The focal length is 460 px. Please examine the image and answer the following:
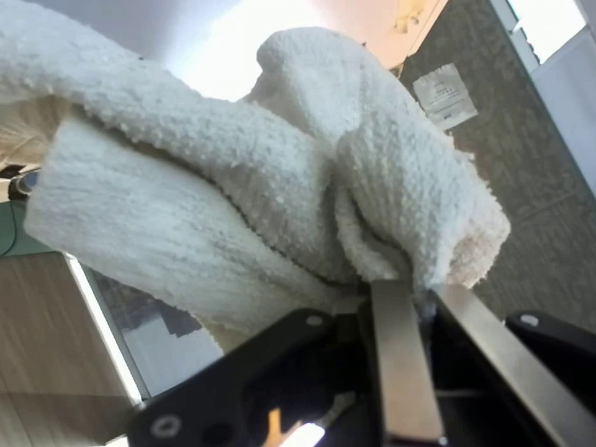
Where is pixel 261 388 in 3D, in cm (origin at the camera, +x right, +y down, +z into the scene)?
(-0.8, 3.5, 9.6)

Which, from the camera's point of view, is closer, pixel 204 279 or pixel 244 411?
pixel 244 411

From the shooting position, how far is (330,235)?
134 millimetres

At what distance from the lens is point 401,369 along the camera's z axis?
9.2 centimetres

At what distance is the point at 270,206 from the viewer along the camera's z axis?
132 mm

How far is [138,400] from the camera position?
12.106 ft

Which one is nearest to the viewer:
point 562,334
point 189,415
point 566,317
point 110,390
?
point 189,415

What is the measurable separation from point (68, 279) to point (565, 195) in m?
3.509

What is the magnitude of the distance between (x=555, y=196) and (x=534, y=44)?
4.111ft

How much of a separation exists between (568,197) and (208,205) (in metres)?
2.355

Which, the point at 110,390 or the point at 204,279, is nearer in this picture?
the point at 204,279

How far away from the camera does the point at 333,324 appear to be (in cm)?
12.2

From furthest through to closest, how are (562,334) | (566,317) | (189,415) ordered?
1. (566,317)
2. (562,334)
3. (189,415)

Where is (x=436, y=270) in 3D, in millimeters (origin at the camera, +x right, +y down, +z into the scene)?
(38, 13, 124)

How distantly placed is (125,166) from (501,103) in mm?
2350

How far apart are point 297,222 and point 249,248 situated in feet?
0.052

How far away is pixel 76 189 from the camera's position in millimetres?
124

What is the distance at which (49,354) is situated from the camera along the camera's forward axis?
315.7 cm

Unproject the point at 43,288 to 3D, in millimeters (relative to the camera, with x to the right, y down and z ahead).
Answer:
(-1868, 478, 3391)

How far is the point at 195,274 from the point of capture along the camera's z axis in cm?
13.0

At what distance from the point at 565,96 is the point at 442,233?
10.369 feet

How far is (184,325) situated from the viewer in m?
3.746

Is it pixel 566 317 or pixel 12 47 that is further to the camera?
pixel 566 317
